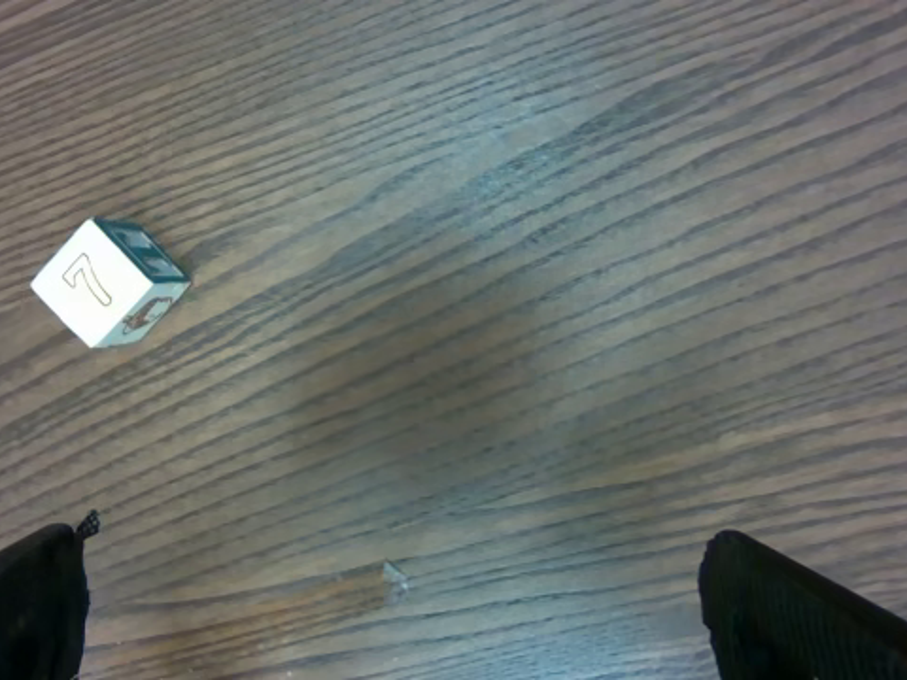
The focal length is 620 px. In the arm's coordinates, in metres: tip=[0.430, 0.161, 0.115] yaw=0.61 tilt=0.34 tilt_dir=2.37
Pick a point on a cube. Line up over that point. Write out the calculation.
Cube: at (108, 284)
Where the gripper would land: (432, 404)
Gap right in the picture ≈ -0.099 m
Gap up in the picture ≈ 0.043 m
Picture right, in the arm's axes = (cos(yaw), sin(yaw)) = (cos(0.61), sin(0.61)) = (0.820, 0.573)
Picture up, in the arm's axes = (-sin(yaw), cos(yaw)) = (-0.573, 0.820)
Move = gap right × picture right + gap up × picture up = -0.099 × (0.820, 0.573) + 0.043 × (-0.573, 0.820) = (-0.106, -0.021) m
Goal = tip + move = (0.430, 0.161) + (-0.106, -0.021) = (0.324, 0.140) m
Length of the move = √((-0.106)² + (-0.021)²) = 0.108 m
Lined up already (within 0.02 m)? 0.108 ≥ 0.02, so no
